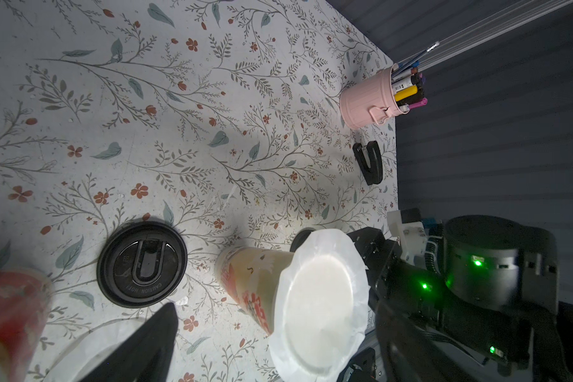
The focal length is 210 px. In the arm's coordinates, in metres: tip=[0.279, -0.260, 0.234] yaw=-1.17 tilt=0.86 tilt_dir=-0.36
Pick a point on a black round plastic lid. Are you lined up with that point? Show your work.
Black round plastic lid: pixel (144, 253)
Where the gripper would land if lowered vertically: (169, 254)
Gap right in the image ≈ -0.025 m
Gap up in the image ≈ 0.003 m
Image right, in the arm's axes = (cos(yaw), sin(yaw)) = (cos(-1.17), sin(-1.17)) = (0.390, -0.921)
Image up, in the arm's axes = (-sin(yaw), cos(yaw)) = (0.921, 0.390)
Move = gap right * image right + gap up * image up = -0.025 * (0.390, -0.921) + 0.003 * (0.921, 0.390) = (-0.007, 0.024) m
New position = tip + move = (0.279, -0.260) + (-0.007, 0.024) = (0.272, -0.236) m
Distance to move = sqrt((-0.007)^2 + 0.024^2) = 0.025 m
Lined up (within 0.02 m)? 0.025 >= 0.02, so no
